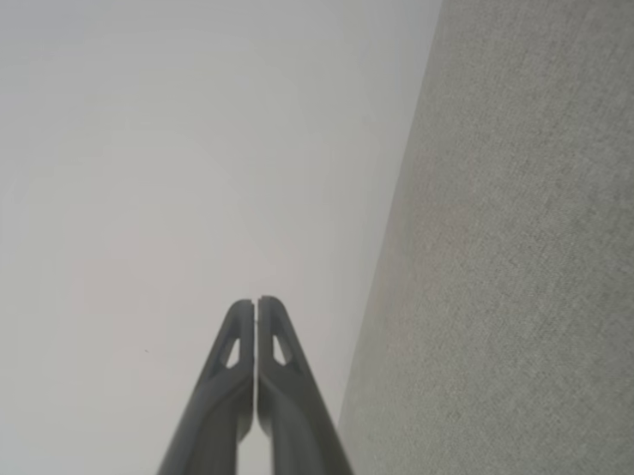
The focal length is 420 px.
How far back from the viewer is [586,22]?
0.190 m

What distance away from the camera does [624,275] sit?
0.168 metres

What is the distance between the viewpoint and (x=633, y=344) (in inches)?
6.47

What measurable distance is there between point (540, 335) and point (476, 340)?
0.054 m

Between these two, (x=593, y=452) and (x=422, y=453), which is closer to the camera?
(x=593, y=452)

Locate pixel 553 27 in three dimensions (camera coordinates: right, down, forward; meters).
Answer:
(0.108, -0.097, 0.210)

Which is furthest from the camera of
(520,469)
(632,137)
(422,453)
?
(422,453)

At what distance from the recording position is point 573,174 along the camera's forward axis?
0.193m

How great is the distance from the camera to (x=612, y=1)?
0.176 m

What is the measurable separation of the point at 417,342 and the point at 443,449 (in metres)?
0.080

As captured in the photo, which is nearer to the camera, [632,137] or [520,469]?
[632,137]

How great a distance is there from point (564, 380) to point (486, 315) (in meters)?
0.062

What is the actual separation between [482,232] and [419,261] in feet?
0.313

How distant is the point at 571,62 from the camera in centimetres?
19.7

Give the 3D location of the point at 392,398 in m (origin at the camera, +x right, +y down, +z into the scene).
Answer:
(0.067, 0.145, 0.397)

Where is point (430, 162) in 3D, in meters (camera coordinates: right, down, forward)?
(0.086, -0.058, 0.346)

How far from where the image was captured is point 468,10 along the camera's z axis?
29.7cm

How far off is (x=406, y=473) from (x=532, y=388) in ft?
0.618

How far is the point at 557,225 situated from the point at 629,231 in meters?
0.035

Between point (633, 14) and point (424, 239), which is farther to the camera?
point (424, 239)

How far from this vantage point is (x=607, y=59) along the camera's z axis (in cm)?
17.8

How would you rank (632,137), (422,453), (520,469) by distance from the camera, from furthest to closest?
(422,453)
(520,469)
(632,137)

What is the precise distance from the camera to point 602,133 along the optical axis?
0.179 meters
